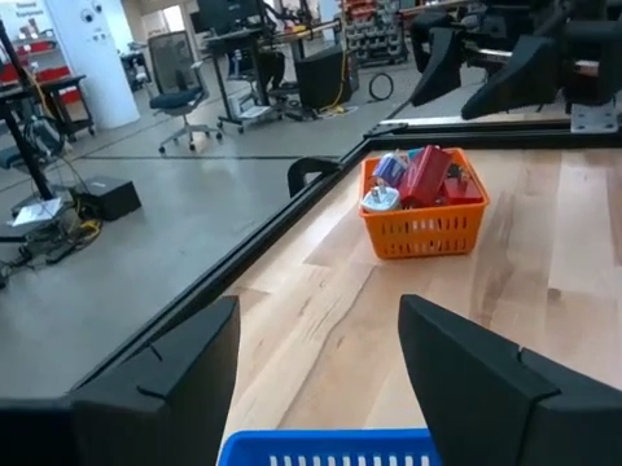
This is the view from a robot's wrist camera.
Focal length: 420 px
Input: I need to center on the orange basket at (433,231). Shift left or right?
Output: Right, no doubt.
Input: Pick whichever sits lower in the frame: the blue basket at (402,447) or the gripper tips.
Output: The blue basket at (402,447) is lower in the frame.
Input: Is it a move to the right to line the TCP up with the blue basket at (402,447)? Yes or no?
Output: yes
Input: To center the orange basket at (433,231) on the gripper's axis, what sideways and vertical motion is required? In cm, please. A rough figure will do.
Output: Move 12 cm right and 7 cm down.
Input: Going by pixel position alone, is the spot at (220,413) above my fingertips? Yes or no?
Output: No.
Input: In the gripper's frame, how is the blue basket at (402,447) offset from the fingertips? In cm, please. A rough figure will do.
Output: It's 4 cm right, 10 cm down and 5 cm forward in the gripper's frame.
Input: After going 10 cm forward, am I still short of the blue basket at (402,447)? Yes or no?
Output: no
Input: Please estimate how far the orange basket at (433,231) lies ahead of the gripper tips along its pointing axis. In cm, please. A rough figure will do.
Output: 26 cm more.
